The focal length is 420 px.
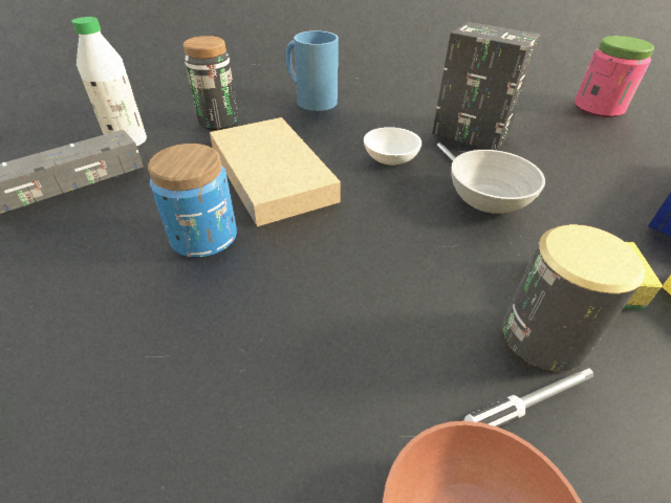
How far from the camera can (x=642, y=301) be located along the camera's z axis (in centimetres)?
41.2

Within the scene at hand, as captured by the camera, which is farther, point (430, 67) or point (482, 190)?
point (430, 67)

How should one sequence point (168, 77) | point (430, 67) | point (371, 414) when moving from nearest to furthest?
point (371, 414) < point (168, 77) < point (430, 67)

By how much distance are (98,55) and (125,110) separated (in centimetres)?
7.7

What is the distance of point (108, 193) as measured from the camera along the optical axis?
21.84 inches

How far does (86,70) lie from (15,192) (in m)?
0.18

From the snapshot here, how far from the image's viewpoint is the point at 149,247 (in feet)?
1.57

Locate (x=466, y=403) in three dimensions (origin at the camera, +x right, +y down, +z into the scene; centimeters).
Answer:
(10.7, 12.5, 34.6)

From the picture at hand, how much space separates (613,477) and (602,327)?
10.7 cm

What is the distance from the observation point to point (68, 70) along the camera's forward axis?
0.87 m

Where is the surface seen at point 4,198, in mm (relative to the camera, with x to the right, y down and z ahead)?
(-401, -64, 514)

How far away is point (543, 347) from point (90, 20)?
2.115 feet

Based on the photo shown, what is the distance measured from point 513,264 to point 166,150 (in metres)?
0.39

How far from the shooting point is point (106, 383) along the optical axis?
1.167 ft

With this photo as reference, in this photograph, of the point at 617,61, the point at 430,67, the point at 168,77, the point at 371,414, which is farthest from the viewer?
the point at 430,67

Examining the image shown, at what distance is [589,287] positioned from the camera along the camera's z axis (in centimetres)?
29.8

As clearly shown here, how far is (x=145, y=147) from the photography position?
64.4cm

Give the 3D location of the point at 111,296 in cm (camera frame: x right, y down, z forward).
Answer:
(-22.5, 4.5, 42.6)

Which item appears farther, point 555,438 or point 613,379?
point 613,379

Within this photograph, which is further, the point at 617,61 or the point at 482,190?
the point at 617,61

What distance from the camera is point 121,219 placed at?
515mm

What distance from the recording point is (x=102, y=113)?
1.972 ft

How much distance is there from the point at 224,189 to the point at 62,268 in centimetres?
19.7
